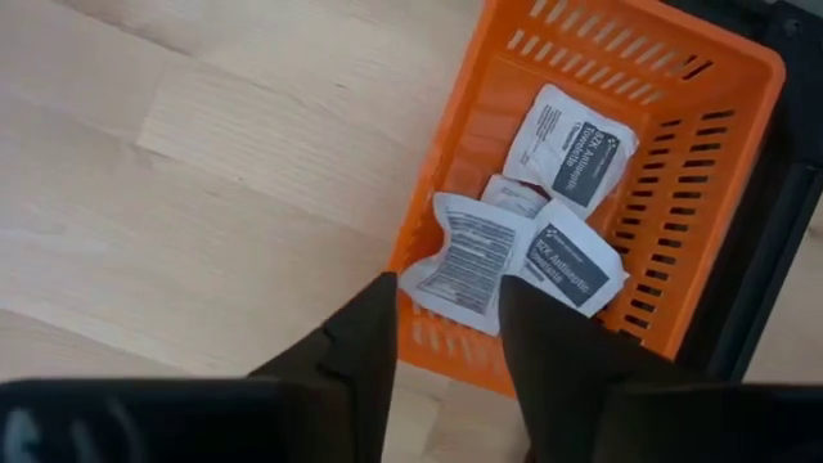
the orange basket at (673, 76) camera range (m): 0.174
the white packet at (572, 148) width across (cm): 5.2
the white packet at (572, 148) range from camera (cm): 19.5
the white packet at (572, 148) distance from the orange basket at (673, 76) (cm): 4.8
